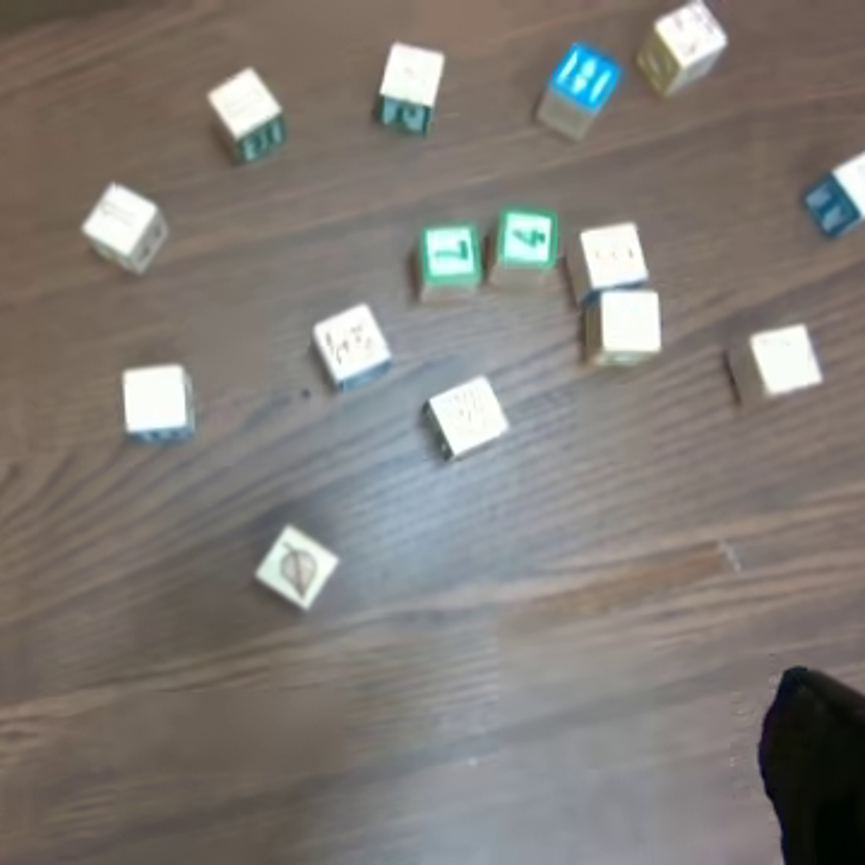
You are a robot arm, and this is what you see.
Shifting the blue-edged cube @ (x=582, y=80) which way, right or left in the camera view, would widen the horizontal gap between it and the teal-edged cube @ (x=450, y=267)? right
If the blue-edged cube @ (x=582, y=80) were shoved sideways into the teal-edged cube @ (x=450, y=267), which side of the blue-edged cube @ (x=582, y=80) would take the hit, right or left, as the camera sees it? left
